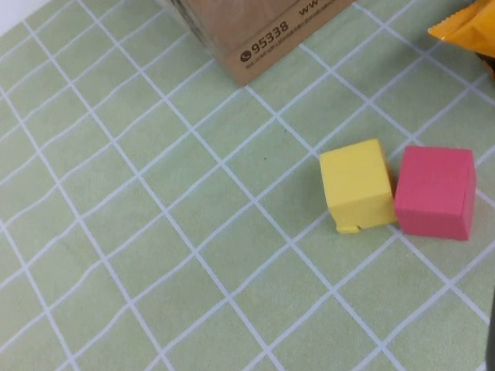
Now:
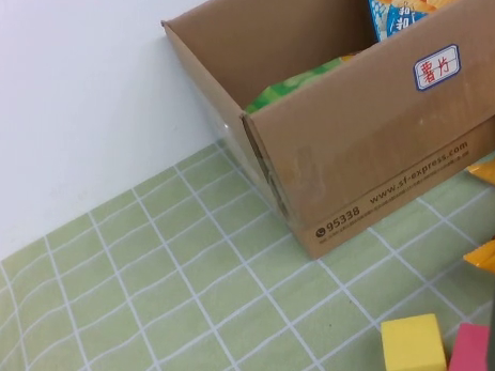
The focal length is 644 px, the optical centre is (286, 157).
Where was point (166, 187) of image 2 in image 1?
[63, 16]
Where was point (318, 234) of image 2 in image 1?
[242, 58]
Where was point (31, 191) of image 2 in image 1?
out of view
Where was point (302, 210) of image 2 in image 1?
[219, 33]
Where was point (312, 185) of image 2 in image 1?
[227, 2]
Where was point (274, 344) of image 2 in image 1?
[206, 185]
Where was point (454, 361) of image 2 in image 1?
[401, 192]
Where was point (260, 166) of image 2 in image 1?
out of view
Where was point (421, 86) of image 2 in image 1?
out of view
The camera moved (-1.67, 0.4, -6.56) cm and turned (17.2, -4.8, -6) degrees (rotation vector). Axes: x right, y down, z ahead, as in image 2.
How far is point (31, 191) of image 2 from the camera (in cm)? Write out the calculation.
Same point in image 1: out of view, so can't triangulate
Depth by eye ≈ 62.1 cm
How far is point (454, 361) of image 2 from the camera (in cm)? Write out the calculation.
Same point in image 1: (401, 192)
Lens distortion: small
Corrected for the turn = (401, 192) rotated by (-17.2, 4.8, 6) degrees = (452, 414)
Disparity in y = 414 - 361 = 53 px
Pixels from centre = 414 - 157 = 257 px
Depth = (focal length × move down - pixels from centre × move ahead) / disparity = (644 × 0.4 - 257 × (-6.56)) / 53 = (257.6 - (-1685.92)) / 53 = 1943.52 / 53 = 36.7 cm
